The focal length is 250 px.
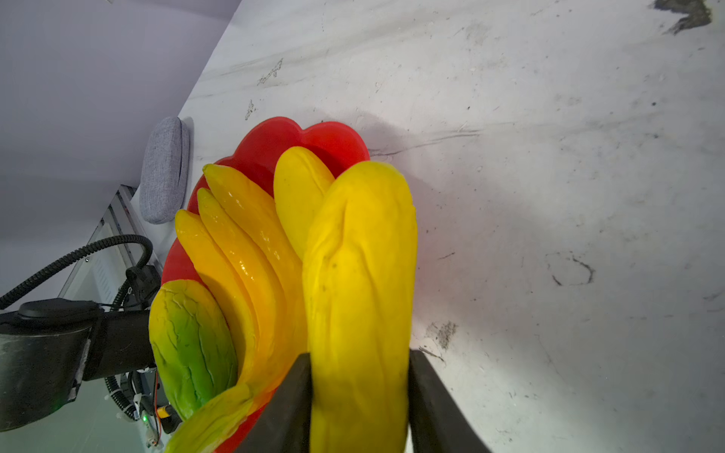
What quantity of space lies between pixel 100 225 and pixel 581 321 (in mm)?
702

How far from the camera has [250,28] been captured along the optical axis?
1.276 feet

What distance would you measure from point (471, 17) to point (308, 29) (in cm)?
20.0

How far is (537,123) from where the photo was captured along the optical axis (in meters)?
0.181

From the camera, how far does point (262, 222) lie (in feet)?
0.711

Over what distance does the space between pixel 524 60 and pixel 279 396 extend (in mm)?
252

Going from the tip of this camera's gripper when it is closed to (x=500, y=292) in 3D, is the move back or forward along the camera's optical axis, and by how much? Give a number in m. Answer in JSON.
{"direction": "forward", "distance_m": 0.075}

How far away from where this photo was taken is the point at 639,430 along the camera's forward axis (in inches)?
5.11

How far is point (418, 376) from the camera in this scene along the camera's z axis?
7.8 centimetres

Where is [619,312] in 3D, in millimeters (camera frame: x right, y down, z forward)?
(146, 49, 142)

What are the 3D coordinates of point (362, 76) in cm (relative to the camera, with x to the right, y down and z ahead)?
(0.4, -13.9, 26.5)

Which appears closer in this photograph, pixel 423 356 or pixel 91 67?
pixel 423 356

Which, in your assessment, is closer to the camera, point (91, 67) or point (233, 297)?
point (233, 297)

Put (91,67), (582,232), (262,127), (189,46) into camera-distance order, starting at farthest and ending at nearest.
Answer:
(189,46)
(91,67)
(262,127)
(582,232)

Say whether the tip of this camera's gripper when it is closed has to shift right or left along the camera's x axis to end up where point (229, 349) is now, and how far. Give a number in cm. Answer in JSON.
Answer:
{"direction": "left", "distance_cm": 10.2}

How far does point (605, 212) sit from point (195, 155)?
1.510 feet

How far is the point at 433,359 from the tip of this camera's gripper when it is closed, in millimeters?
109

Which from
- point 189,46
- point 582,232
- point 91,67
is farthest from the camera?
point 189,46

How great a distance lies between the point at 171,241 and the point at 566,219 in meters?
0.444

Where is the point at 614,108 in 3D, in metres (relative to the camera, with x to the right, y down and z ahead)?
(0.165, -0.067, 0.163)

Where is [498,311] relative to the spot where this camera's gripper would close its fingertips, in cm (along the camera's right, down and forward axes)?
(9.4, 0.7, 7.3)

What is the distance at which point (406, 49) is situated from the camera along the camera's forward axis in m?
0.247

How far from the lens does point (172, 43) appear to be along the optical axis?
427 mm

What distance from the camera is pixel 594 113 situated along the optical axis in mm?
168

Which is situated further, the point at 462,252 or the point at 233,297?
the point at 233,297

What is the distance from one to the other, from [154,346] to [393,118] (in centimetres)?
26.3

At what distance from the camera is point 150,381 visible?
1.005 feet
